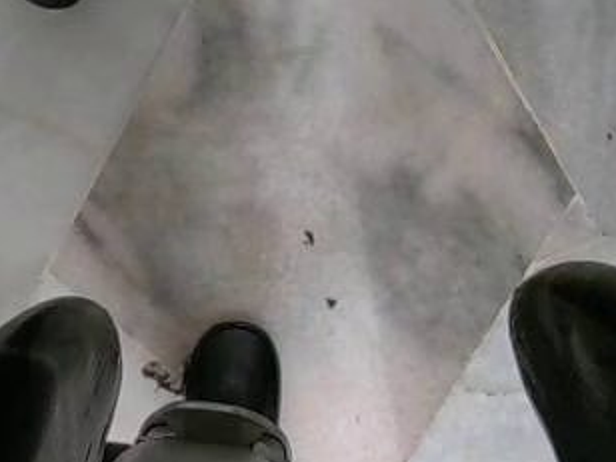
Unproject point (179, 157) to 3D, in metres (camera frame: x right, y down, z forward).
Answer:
(-0.095, -0.054, 0.596)

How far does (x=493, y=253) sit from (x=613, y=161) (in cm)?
10.5

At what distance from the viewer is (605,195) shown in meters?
0.618

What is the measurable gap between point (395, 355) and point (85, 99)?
298 mm

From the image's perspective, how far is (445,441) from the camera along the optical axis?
611 mm

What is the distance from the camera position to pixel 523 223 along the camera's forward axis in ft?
2.014

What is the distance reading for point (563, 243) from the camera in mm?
616

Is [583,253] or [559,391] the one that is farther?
[583,253]

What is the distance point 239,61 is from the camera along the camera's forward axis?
59.8 centimetres

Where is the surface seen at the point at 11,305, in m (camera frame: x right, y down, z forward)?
(-0.226, 0.056, 0.589)

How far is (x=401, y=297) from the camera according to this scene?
1.994 ft

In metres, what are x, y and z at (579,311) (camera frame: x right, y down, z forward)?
(0.029, 0.009, 0.091)

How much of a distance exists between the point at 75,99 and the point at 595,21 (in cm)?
37.5

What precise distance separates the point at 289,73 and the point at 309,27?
1.39 inches

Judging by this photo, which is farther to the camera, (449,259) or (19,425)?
(449,259)

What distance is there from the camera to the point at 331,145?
1.980 ft

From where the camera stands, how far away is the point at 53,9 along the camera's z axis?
0.579 meters

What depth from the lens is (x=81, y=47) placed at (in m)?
0.590

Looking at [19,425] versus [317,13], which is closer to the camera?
[19,425]

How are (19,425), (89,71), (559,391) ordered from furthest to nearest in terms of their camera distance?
(89,71), (559,391), (19,425)

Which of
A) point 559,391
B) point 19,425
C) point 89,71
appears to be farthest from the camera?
point 89,71

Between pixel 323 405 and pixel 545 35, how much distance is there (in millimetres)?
309

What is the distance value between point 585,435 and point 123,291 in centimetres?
53.4
